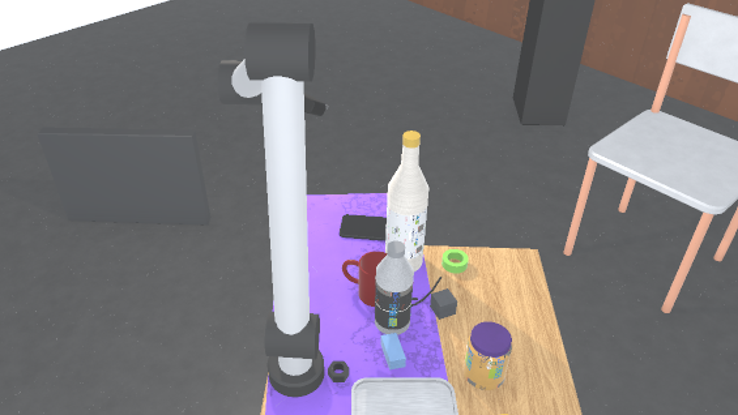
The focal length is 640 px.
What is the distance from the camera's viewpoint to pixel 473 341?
1.03 m

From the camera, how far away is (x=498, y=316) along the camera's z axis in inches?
47.35

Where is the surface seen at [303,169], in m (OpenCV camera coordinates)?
(-0.090, -0.053, 0.872)

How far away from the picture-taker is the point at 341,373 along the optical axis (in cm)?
107.2

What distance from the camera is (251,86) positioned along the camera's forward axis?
3.068 feet

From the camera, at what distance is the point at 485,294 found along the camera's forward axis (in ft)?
4.09

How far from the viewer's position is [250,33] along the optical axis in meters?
0.77

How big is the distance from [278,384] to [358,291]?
0.27 metres

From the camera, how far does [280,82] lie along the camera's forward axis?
795mm

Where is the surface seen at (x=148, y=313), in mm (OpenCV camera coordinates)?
(-767, 370, 2177)

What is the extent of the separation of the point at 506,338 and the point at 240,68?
0.59 m

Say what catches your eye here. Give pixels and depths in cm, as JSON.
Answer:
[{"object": "bottle", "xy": [393, 290], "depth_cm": 108.9}, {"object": "phone", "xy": [363, 227], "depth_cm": 137.9}]

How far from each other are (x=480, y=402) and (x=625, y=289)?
1.45 meters

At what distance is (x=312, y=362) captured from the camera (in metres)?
1.07
